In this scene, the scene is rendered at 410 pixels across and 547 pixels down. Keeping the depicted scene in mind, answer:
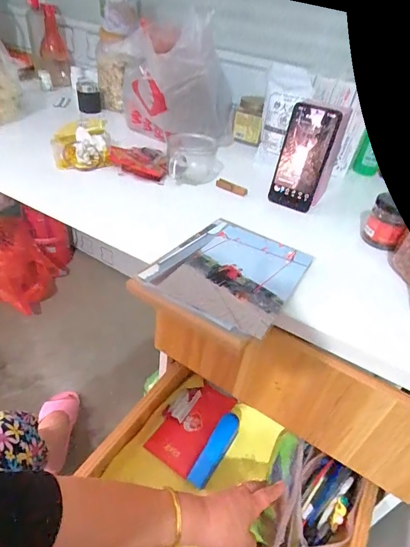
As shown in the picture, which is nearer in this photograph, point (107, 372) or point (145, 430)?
point (145, 430)

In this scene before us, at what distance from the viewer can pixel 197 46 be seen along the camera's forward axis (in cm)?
66.0

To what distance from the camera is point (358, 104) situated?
0.674 meters

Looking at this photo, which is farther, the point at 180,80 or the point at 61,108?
the point at 61,108

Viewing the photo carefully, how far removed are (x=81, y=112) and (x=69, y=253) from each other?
2.649 feet

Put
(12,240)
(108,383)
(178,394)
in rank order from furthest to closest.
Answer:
(12,240) > (108,383) > (178,394)

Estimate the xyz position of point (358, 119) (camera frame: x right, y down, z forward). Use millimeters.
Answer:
(306, -307, 696)

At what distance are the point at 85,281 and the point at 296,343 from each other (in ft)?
4.363

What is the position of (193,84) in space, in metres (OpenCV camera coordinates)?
(-0.023, -0.388, 0.715)

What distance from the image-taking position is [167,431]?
0.574m

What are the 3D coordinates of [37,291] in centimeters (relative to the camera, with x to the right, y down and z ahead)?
(-66.0, 7.1, 137.5)

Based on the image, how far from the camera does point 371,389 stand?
1.246 ft

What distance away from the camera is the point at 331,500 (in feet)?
1.637

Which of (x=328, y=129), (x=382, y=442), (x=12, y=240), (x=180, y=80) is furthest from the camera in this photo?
(x=12, y=240)

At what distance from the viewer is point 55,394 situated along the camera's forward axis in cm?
110.8

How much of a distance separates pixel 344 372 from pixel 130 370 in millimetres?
903

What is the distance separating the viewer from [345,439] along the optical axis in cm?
43.7

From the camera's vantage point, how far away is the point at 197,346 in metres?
0.505

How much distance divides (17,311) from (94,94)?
0.868 m

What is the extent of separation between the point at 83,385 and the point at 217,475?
70.0 cm

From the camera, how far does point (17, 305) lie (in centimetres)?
136.4

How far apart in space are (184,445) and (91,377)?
0.682 meters

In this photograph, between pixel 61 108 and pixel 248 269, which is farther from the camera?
pixel 61 108
